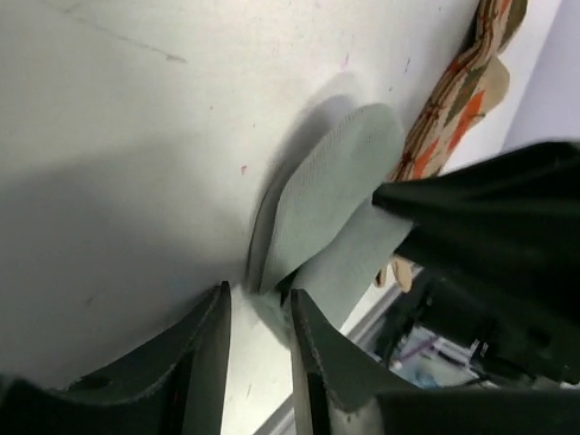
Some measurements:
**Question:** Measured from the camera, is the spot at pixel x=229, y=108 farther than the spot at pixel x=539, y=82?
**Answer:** No.

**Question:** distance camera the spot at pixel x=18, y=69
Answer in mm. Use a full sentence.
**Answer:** The range from the camera to the spot at pixel x=18, y=69 is 72 mm.

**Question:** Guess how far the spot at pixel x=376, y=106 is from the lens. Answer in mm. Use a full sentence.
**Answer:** The camera is separated from the spot at pixel x=376, y=106 by 168 mm.

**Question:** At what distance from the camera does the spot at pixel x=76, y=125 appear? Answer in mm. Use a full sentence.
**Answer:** The distance from the camera to the spot at pixel x=76, y=125 is 84 mm.

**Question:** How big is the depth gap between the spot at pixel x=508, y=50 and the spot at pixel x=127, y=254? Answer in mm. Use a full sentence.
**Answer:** Relative to the spot at pixel x=127, y=254, the spot at pixel x=508, y=50 is further back by 293 mm.

